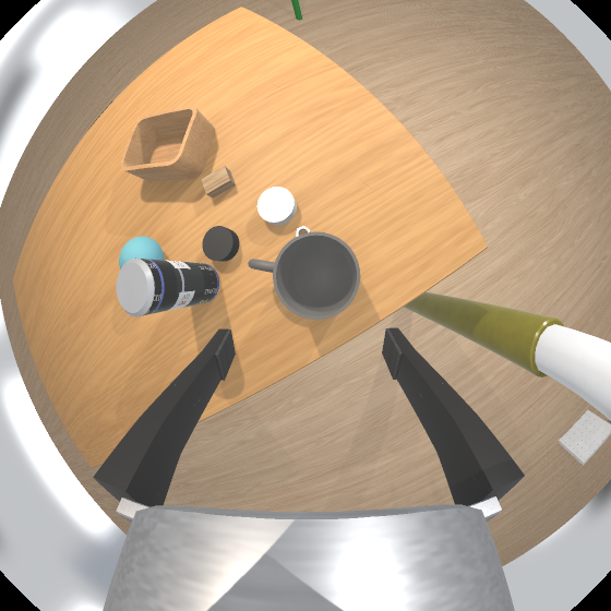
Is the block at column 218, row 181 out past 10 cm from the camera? Yes
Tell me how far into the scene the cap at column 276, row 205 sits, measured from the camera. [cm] About 27.6 cm from the camera.
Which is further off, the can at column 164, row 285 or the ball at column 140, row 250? The more distant is the ball.
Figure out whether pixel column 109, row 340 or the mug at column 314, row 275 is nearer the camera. The mug at column 314, row 275 sits closer.
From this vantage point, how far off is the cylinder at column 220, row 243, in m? Estimated at 0.288 m.
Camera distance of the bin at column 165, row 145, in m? The bin at column 165, row 145 sits about 0.303 m away.
